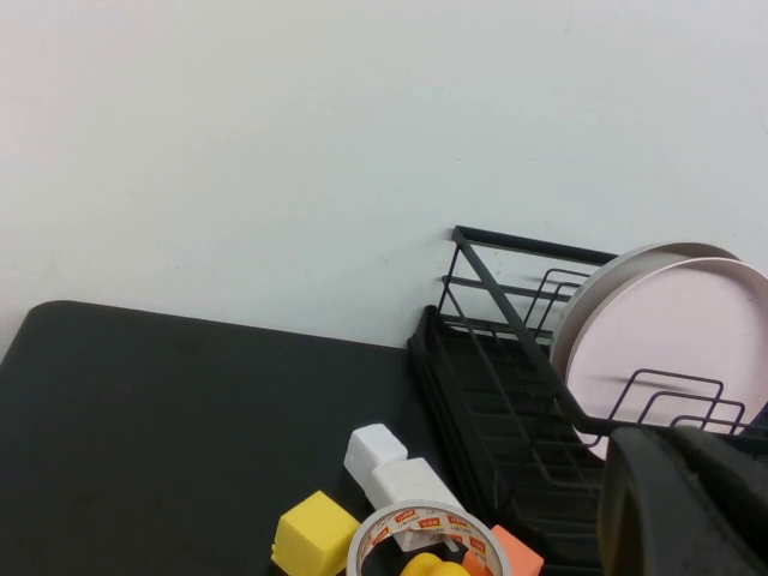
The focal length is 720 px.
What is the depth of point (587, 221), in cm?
71.5
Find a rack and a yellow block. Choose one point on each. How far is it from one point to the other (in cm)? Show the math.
Rack: at (505, 411), depth ≈ 64.9 cm
Yellow block: at (316, 531), depth ≈ 42.7 cm
Difference in the image plane ≈ 15.4 cm
Depth difference = 64.9 - 42.7 = 22.2 cm
Distance = √(difference in the image plane² + depth difference²) = √(15.4² + 22.2²) = 27.0 cm
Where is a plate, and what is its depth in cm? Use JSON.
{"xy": [691, 318], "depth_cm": 58.7}
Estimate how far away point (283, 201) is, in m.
0.654
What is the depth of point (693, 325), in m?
0.590
